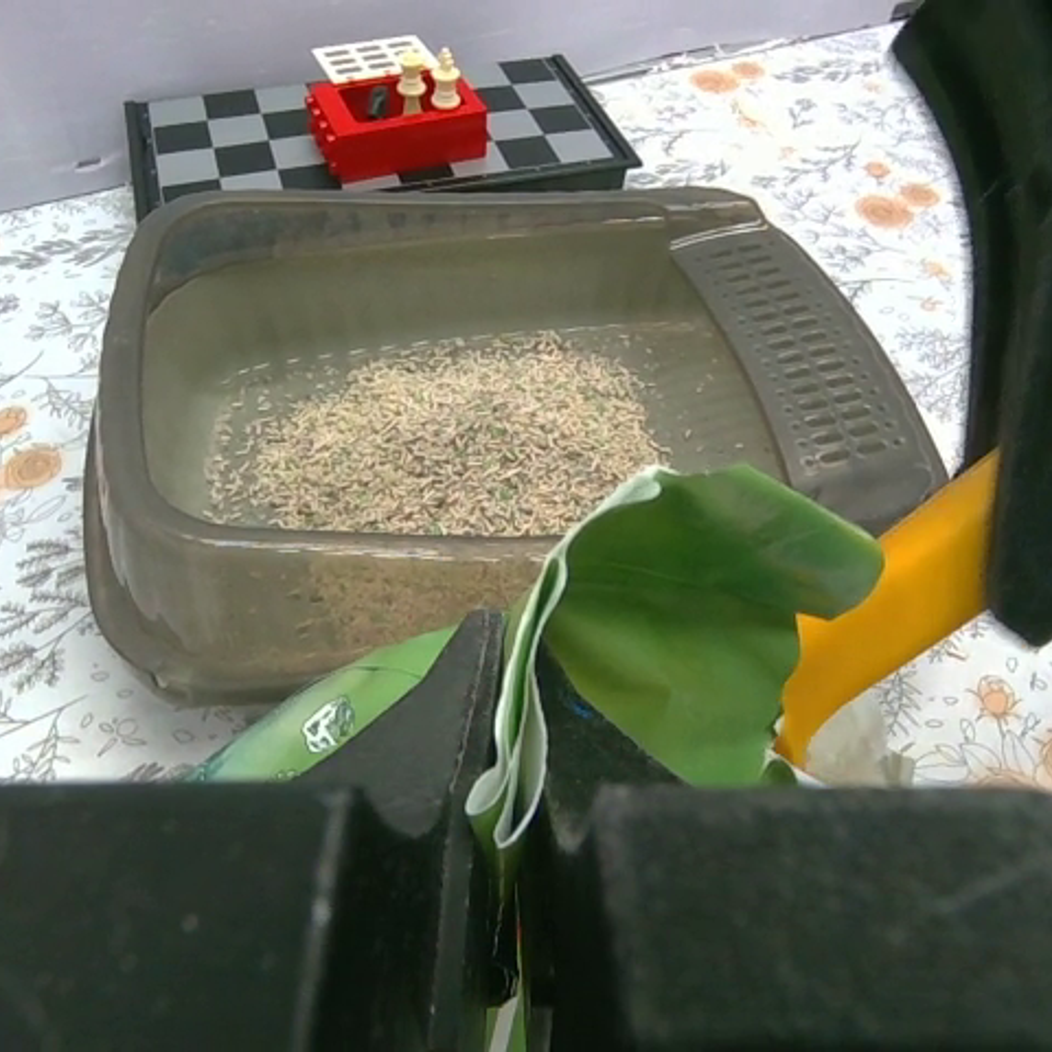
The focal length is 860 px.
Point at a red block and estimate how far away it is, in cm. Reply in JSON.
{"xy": [362, 147], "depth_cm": 51.8}
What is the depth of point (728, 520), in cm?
13.7
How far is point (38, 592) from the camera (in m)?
0.391
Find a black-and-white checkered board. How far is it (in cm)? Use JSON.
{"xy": [231, 141], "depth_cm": 55.2}
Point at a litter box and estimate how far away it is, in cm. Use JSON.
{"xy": [250, 294], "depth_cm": 45.0}
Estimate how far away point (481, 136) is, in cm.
54.3
